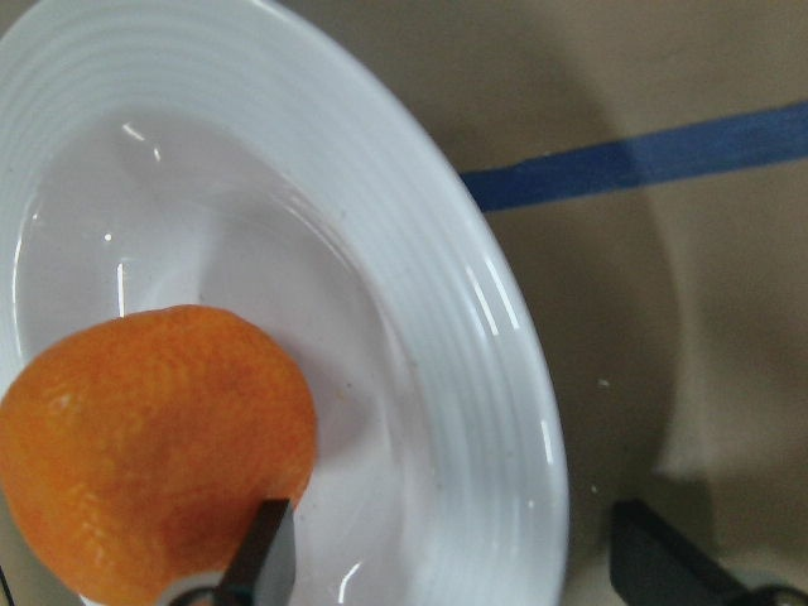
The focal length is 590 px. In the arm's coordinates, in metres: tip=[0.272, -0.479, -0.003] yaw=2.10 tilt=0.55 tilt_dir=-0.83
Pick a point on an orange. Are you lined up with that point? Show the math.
Orange: at (149, 429)
Going straight down, the gripper lands at: (449, 514)
Offset right in the picture ≈ -0.040 m
Offset up in the picture ≈ 0.039 m
Picture right, in the arm's axes = (cos(yaw), sin(yaw)) = (cos(2.10), sin(2.10)) = (-0.505, 0.863)
Picture up, in the arm's axes = (-sin(yaw), cos(yaw)) = (-0.863, -0.505)
Move = offset right × picture right + offset up × picture up = -0.040 × (-0.505, 0.863) + 0.039 × (-0.863, -0.505) = (-0.013, -0.054) m
Goal = tip + move = (0.272, -0.479) + (-0.013, -0.054) = (0.259, -0.533) m
Distance to move = √((-0.013)² + (-0.054)²) = 0.056 m
Lined up (within 0.02 m)? 0.056 ≥ 0.02, so no
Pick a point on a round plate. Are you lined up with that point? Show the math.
Round plate: at (200, 152)
Going straight down, the gripper lands at: (449, 514)
Offset right in the picture ≈ -0.055 m
Offset up in the picture ≈ 0.097 m
Picture right, in the arm's axes = (cos(yaw), sin(yaw)) = (cos(2.10), sin(2.10)) = (-0.505, 0.863)
Picture up, in the arm's axes = (-sin(yaw), cos(yaw)) = (-0.863, -0.505)
Move = offset right × picture right + offset up × picture up = -0.055 × (-0.505, 0.863) + 0.097 × (-0.863, -0.505) = (-0.056, -0.096) m
Goal = tip + move = (0.272, -0.479) + (-0.056, -0.096) = (0.216, -0.575) m
Distance to move = √((-0.056)² + (-0.096)²) = 0.111 m
Lined up (within 0.02 m)? 0.111 ≥ 0.02, so no
